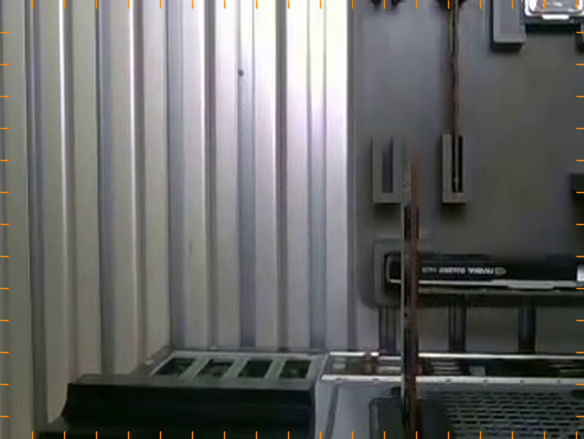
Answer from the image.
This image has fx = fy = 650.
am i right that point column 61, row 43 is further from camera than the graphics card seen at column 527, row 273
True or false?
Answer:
true
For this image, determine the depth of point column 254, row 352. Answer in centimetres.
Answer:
36.5
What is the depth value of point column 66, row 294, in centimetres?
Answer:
38.1
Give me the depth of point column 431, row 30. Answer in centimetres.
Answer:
34.5
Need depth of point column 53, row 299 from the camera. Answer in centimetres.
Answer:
38.2
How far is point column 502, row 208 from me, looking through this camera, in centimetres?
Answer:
34.3
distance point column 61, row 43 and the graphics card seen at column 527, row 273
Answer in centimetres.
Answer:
27.8
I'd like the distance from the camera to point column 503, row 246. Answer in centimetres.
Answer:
34.4
